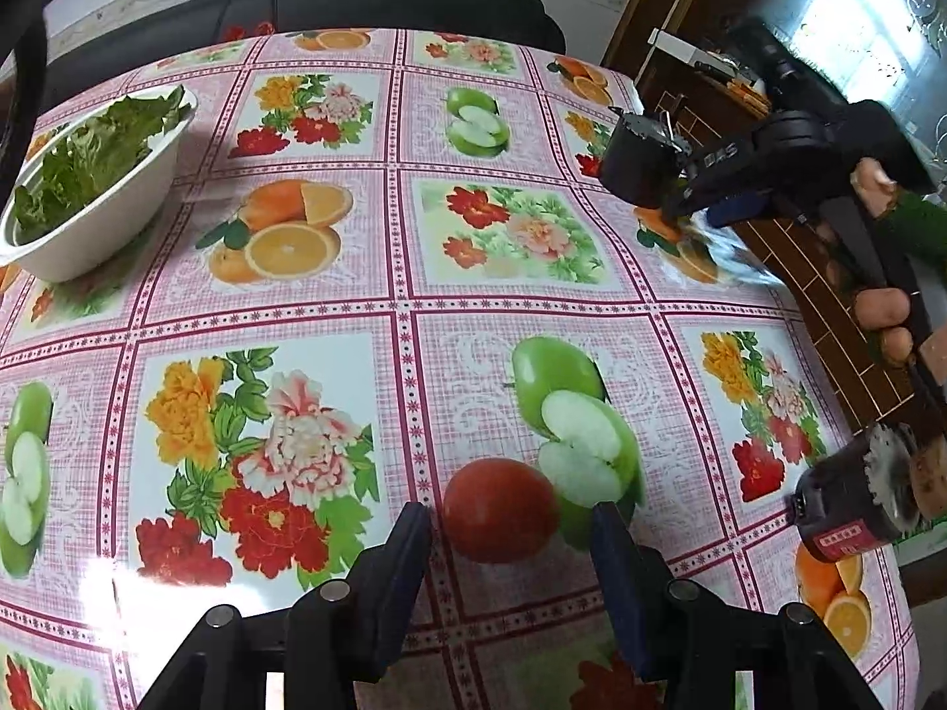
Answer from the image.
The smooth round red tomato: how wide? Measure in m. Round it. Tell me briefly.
0.03m or so.
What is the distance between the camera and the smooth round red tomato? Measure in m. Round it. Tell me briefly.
Approximately 0.11m.
